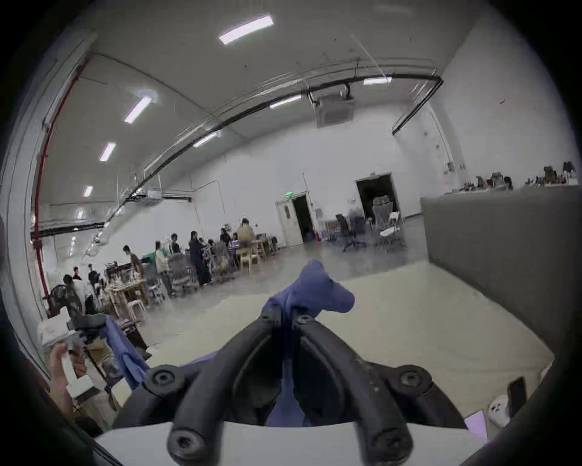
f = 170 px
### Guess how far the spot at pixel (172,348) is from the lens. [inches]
It's about 32.1 inches away.

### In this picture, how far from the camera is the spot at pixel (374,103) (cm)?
Looks like 557.5 centimeters.

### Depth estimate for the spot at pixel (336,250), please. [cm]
Maybe 486.2 centimeters.

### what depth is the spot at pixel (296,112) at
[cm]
Maybe 585.9 centimeters.

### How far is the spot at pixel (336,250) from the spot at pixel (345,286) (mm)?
It comes to 3698 millimeters.

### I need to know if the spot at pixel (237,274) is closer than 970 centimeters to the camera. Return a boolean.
True

